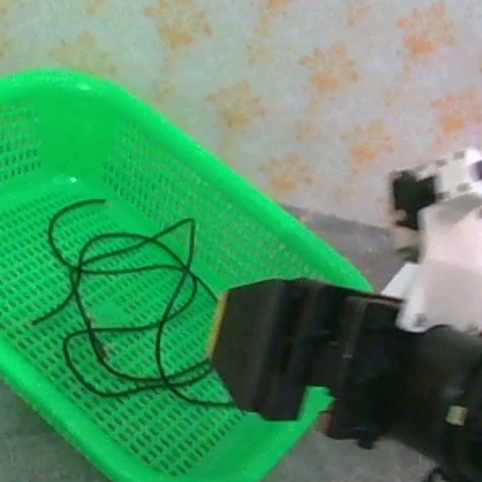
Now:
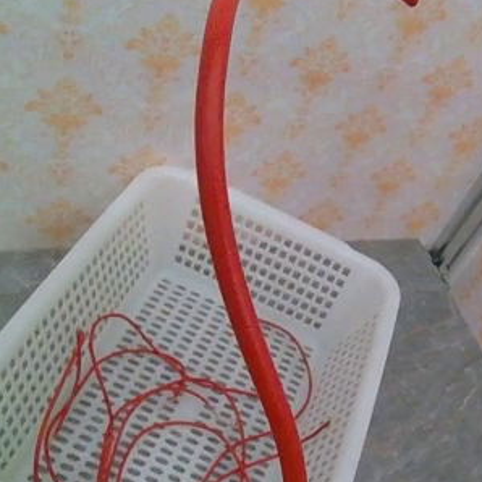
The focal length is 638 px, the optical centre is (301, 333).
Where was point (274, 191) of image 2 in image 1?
out of view
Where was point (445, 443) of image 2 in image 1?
out of view
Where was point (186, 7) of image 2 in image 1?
out of view
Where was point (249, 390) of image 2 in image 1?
out of view
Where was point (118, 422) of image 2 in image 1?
hidden
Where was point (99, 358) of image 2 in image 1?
hidden
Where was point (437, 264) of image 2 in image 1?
out of view
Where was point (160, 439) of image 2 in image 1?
hidden
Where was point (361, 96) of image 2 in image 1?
out of view
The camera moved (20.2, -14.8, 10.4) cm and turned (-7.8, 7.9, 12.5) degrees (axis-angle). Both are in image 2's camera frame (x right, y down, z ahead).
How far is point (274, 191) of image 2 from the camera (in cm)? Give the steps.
Match in image 1: out of view, so can't triangulate
Estimated depth ≈ 67.7 cm
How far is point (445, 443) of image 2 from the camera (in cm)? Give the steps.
Match in image 1: out of view, so can't triangulate
Estimated depth ≈ 64.6 cm
